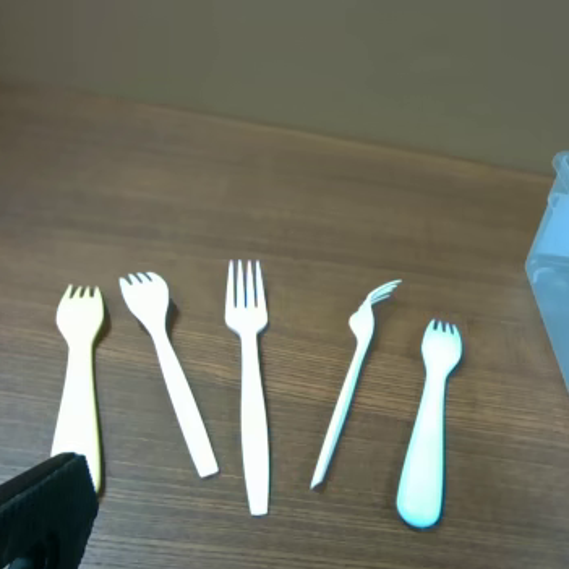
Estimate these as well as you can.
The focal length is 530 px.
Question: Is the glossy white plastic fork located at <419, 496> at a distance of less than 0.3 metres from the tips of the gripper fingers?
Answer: yes

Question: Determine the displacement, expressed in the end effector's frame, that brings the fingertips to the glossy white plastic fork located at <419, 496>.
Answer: right by 0.037 metres, down by 0.132 metres, forward by 0.118 metres

